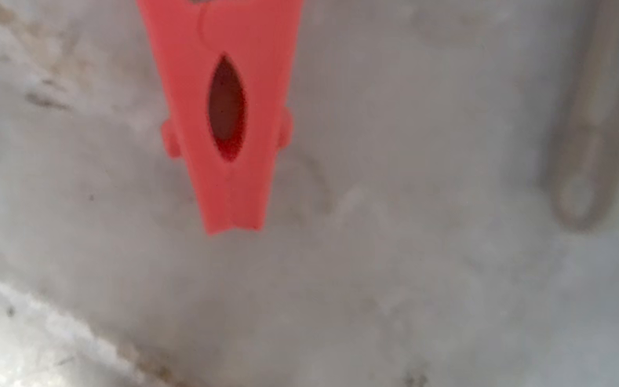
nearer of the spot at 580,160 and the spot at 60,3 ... the spot at 60,3
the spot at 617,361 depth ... 10.2 cm
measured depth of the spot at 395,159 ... 8.3 cm
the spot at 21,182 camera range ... 7.1 cm
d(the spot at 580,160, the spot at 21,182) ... 8.0 cm
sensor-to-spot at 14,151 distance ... 7.0 cm
